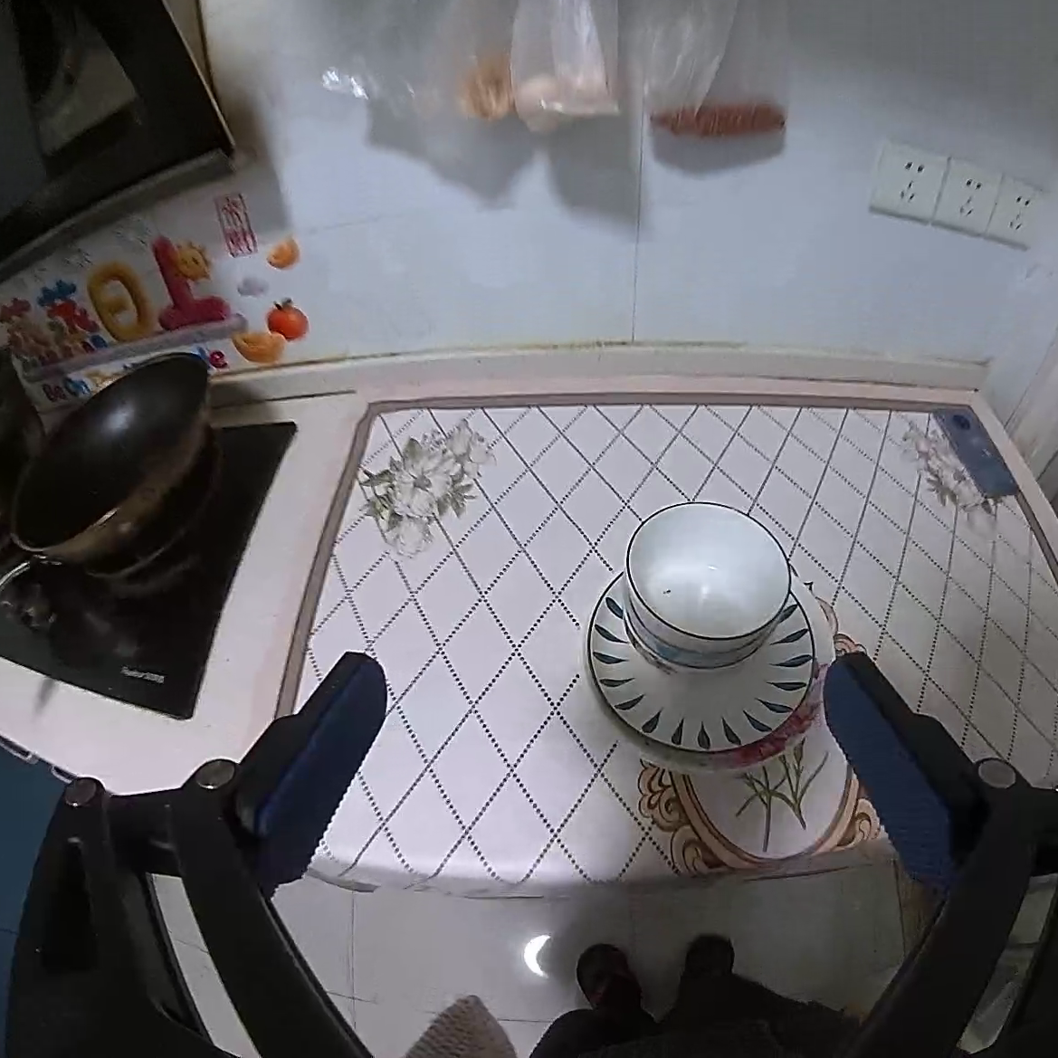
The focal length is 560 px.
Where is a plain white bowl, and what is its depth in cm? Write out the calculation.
Location: (706, 577)
Endpoints: (707, 502), (707, 668)
Apparent size = 668 − 502 = 166 px
Actual size ≈ 12.0 cm
Depth = focal length × actual size ÷ apparent size = 560 × 12.0 ÷ 166 = 40.5 cm
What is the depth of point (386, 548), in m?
0.533
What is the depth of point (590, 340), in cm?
68.5
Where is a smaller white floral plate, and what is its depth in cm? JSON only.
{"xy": [726, 709], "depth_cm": 40.3}
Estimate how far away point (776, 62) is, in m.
0.391
